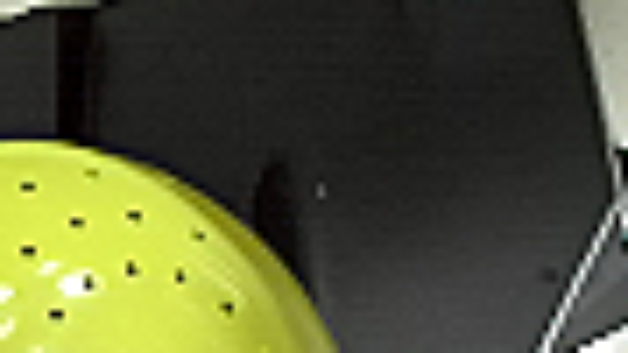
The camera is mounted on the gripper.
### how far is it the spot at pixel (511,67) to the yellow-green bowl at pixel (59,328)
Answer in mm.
roughly 353 millimeters

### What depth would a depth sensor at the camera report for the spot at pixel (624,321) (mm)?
roughly 471 millimeters

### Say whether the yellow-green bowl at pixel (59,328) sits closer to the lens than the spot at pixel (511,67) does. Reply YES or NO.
YES

